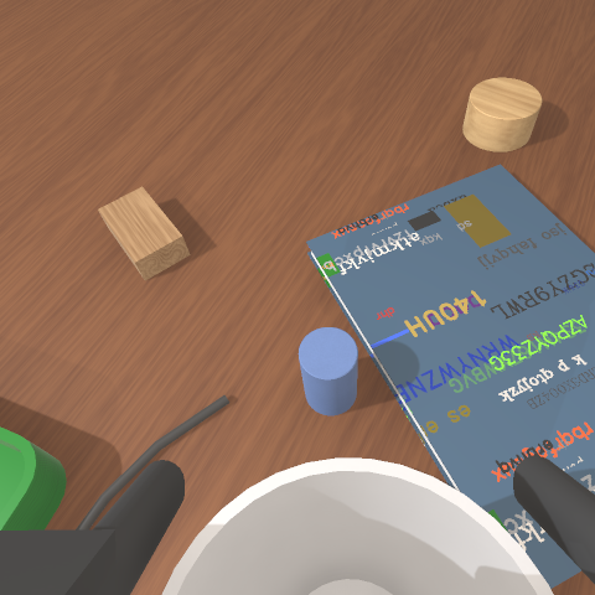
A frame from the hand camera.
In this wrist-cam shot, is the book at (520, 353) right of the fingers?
Yes

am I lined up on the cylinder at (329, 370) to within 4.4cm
Yes

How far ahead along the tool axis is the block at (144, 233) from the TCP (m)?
0.138m

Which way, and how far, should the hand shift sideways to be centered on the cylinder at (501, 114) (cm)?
Right: 10.3cm

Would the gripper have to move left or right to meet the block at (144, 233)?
Left

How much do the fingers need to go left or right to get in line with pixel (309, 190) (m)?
Left: 0.011m

